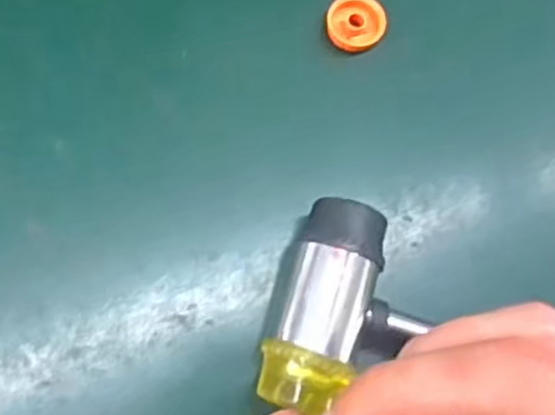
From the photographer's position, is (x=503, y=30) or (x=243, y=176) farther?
(x=503, y=30)

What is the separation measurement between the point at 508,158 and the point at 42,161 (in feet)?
0.675

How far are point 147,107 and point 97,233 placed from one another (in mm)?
61

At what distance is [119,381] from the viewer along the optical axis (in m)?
0.268

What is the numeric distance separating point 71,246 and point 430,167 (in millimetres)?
160

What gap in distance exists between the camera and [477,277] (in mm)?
297

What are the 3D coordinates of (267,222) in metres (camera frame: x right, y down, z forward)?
(-0.005, 0.006, 0.288)

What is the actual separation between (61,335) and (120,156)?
3.10 inches

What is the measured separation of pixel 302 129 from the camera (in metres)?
0.302

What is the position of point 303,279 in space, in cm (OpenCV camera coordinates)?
(0.9, 2.7, 25.9)

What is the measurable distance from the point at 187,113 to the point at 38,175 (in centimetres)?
7.0

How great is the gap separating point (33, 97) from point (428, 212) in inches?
7.08

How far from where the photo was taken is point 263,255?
0.935ft

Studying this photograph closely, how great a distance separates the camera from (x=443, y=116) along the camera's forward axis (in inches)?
12.34

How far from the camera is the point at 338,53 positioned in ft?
1.021

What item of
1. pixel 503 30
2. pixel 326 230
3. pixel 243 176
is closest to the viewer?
pixel 326 230

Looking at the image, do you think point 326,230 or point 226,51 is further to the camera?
point 226,51

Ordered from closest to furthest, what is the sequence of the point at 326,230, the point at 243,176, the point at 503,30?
the point at 326,230 < the point at 243,176 < the point at 503,30

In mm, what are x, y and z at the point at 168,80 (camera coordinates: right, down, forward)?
(-49, -58, 298)

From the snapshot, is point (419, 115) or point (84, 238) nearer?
point (84, 238)

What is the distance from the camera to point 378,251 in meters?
0.267

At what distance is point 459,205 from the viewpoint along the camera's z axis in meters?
0.303

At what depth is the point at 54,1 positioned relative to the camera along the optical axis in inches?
11.70
